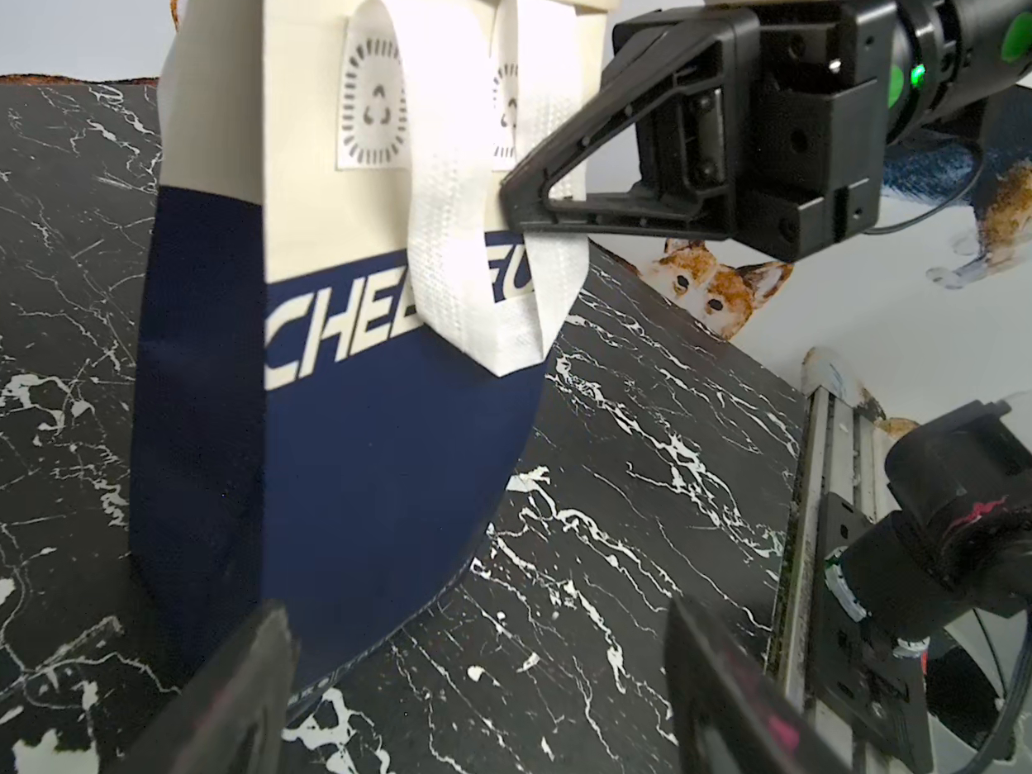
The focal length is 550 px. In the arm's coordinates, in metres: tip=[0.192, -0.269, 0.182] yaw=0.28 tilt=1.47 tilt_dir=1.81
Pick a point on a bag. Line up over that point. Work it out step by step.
Bag: at (359, 347)
Spot straight below the gripper: below the image
Error right in the image ~ -0.033 m
Error up in the image ~ 0.066 m
Image right, in the arm's axes = (cos(yaw), sin(yaw)) = (cos(0.28), sin(0.28)) = (0.961, 0.276)
Image up, in the arm's axes = (-sin(yaw), cos(yaw)) = (-0.276, 0.961)
Move = error right * image right + error up * image up = -0.033 * (0.961, 0.276) + 0.066 * (-0.276, 0.961) = (-0.050, 0.054) m
Goal = tip + move = (0.192, -0.269) + (-0.050, 0.054) = (0.142, -0.215) m
Length of the move = sqrt((-0.050)**2 + 0.054**2) = 0.074 m
Lined up to begin with (within 0.02 m)? 0.074 >= 0.02, so no
